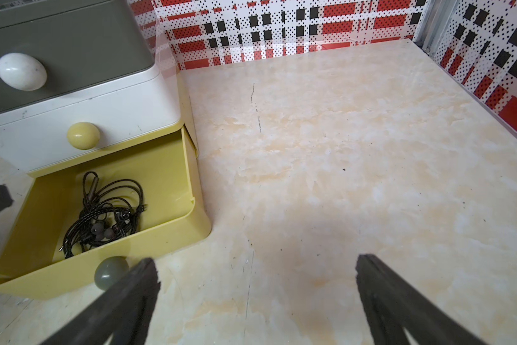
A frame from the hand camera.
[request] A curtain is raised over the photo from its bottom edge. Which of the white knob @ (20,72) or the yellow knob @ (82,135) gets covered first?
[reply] The yellow knob
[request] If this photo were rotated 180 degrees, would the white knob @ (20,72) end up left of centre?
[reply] No
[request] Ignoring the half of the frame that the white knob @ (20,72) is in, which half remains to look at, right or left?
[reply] Right
